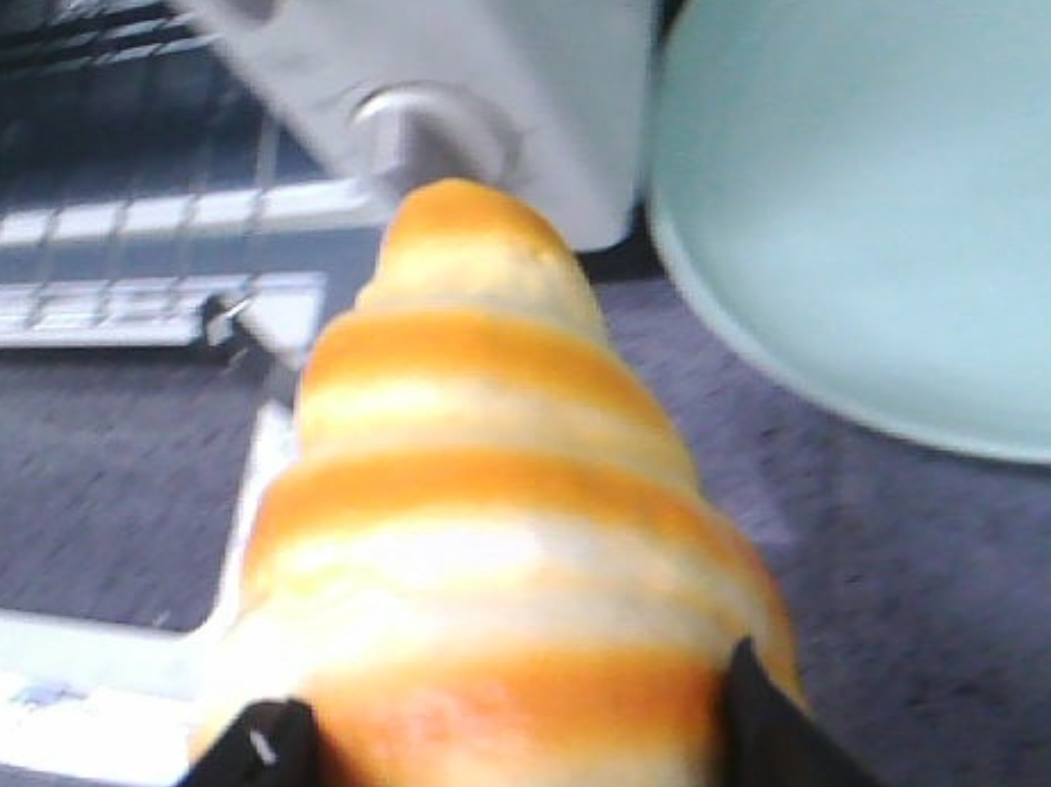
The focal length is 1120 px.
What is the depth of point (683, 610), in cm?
11.0
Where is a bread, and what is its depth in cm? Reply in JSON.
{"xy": [506, 599], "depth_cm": 10.1}
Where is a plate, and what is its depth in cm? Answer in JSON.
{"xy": [940, 169], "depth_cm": 28.8}
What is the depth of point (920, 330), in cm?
27.2
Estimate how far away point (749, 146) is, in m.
0.30
